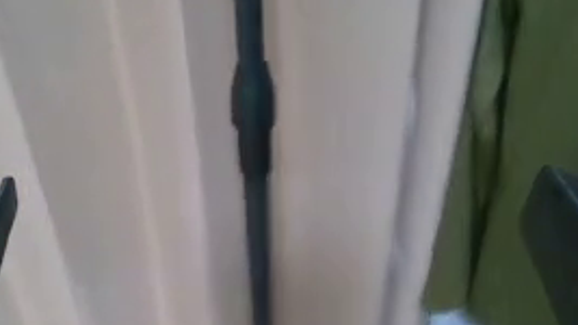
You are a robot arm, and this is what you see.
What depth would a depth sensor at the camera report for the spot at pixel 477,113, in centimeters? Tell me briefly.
That's 73.0 centimetres.
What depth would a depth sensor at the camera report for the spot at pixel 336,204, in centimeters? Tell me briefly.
That's 87.6 centimetres.
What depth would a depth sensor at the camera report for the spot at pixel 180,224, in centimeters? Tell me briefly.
That's 87.4 centimetres.
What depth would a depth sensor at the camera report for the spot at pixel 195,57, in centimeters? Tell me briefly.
That's 71.6 centimetres.
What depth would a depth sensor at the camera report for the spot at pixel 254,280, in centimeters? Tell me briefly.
That's 66.0 centimetres.
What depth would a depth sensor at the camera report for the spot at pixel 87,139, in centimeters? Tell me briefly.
That's 79.2 centimetres.
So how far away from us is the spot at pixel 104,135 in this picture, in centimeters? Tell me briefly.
80.0 centimetres.
